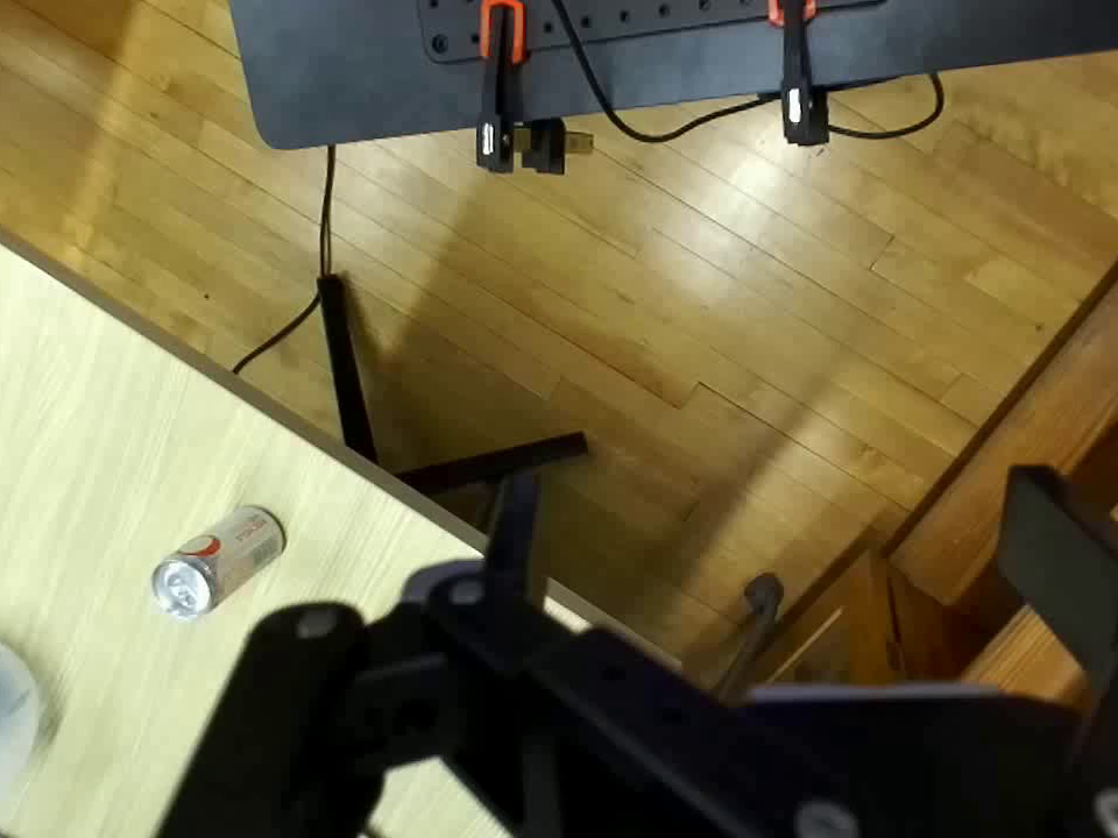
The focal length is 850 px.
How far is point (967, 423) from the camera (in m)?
1.252
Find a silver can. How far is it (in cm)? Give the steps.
Position in the image: (216, 562)
Opposite edges: (198, 536), (236, 587)
Span in the image = sqrt((236 - 198)**2 + (587 - 536)**2) = 64 px
Real span ~ 5.1 cm
Depth = focal length * real span / span in the image = 850 * 5.1 / 64 = 67.7 cm
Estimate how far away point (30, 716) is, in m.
0.866
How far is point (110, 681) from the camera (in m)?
0.866
